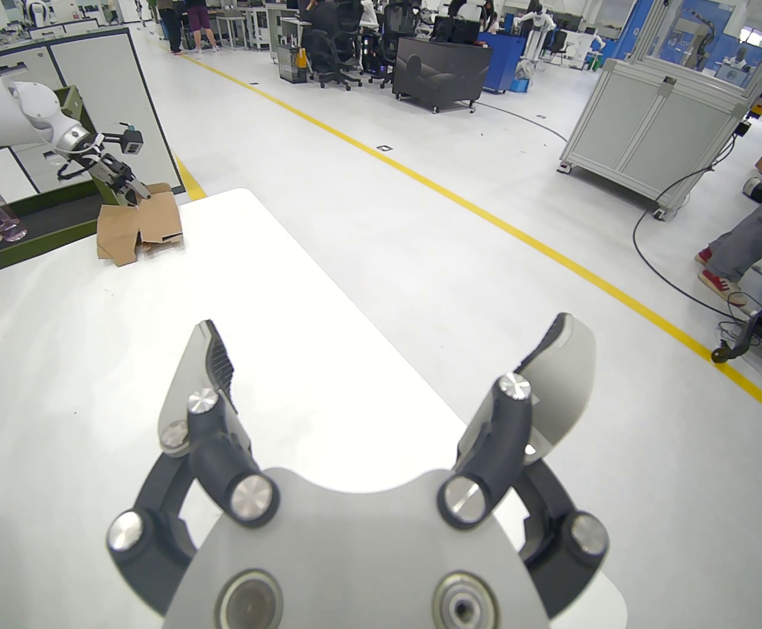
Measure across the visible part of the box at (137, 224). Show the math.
Physical span: about 16.0 cm
Edges: (97, 242), (177, 207)
Span in pixels = sqrt((177 - 97)^2 + (242 - 207)^2) = 87 px
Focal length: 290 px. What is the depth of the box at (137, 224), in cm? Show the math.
Depth = focal length * physical span / span in pixels = 290 * 16.0 / 87 = 53.3 cm
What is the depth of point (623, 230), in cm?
202.4
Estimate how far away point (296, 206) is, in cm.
171.5
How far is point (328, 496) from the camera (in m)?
0.061
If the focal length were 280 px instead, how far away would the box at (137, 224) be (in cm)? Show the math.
Depth = focal length * physical span / span in pixels = 280 * 16.0 / 87 = 51.5 cm
